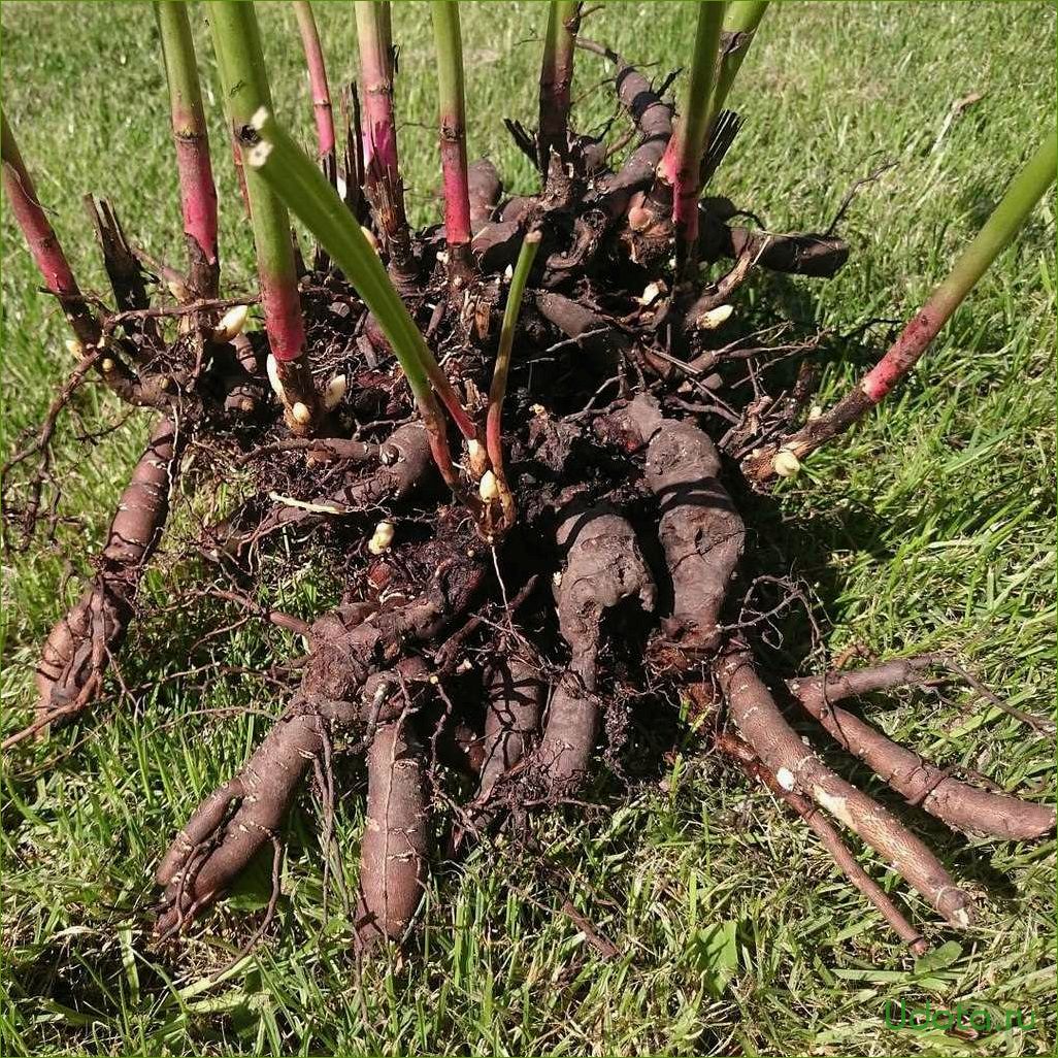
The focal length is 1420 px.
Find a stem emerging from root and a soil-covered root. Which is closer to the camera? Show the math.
Stem emerging from root: at (359, 273), depth: about 39.7 cm
Soil-covered root: at (318, 709), depth: about 51.9 cm
Depths: 39.7 < 51.9
Answer: stem emerging from root
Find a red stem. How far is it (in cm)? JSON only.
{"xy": [198, 193], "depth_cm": 55.9}
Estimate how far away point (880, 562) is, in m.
0.602
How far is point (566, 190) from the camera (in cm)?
58.2
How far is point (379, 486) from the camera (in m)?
0.526
